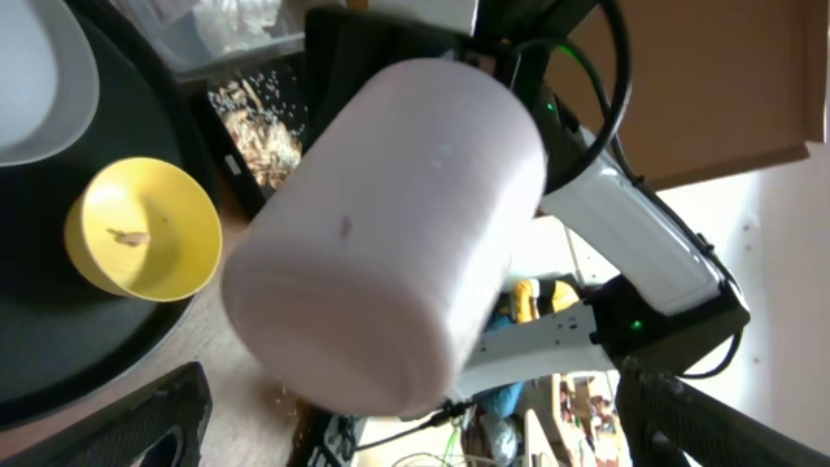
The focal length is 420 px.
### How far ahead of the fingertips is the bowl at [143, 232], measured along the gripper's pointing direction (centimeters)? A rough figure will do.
About 27 cm

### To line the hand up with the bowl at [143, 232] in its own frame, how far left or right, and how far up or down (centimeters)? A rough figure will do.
25 cm left; 9 cm down

